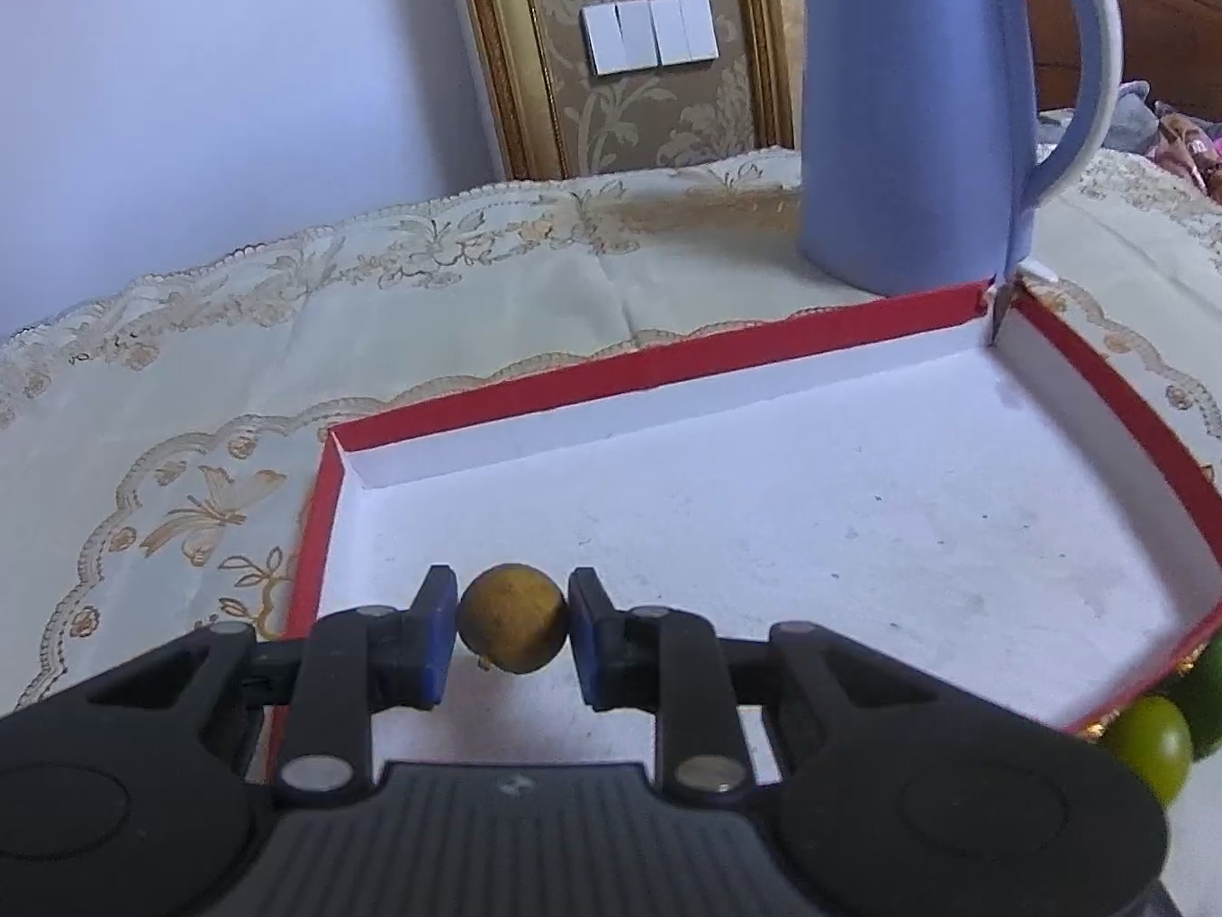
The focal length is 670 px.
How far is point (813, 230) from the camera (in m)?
0.363
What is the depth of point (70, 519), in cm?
31.4
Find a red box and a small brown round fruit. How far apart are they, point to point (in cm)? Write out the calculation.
Red box: at (806, 340), depth ≈ 26.4 cm
Small brown round fruit: at (511, 617), depth ≈ 13.4 cm
Gap across the image ≈ 14.4 cm
Depth gap = 26.4 − 13.4 = 13.0 cm
Total distance = √(gap across the image² + depth gap²) = √(14.4² + 13.0²) = 19.4 cm
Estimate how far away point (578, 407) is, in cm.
27.1
